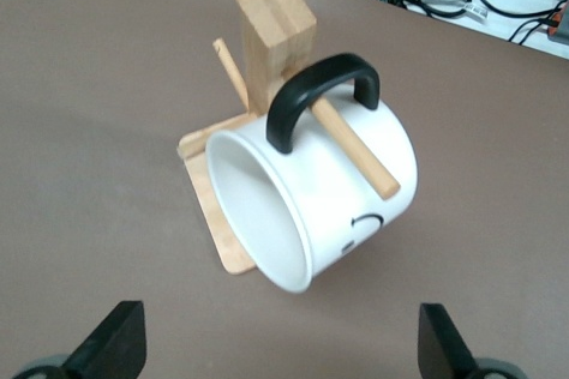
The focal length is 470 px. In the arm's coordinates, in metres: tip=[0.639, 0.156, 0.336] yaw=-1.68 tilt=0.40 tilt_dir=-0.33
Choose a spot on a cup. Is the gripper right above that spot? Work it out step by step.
Cup: at (298, 204)
Spot straight below the gripper: (273, 309)
Offset right in the picture ≈ 0.008 m
Offset up in the picture ≈ 0.051 m
Picture right, in the arm's axes = (cos(yaw), sin(yaw)) = (cos(-1.68), sin(-1.68)) = (-0.109, -0.994)
Picture up, in the arm's axes = (-sin(yaw), cos(yaw)) = (0.994, -0.109)
Move = offset right × picture right + offset up × picture up = 0.008 × (-0.109, -0.994) + 0.051 × (0.994, -0.109) = (0.050, -0.014) m
New position = tip + move = (0.639, 0.156) + (0.050, -0.014) = (0.689, 0.142) m
Distance to move = √(0.050² + (-0.014)²) = 0.052 m
Lined up (within 0.02 m)? 0.052 ≥ 0.02, so no
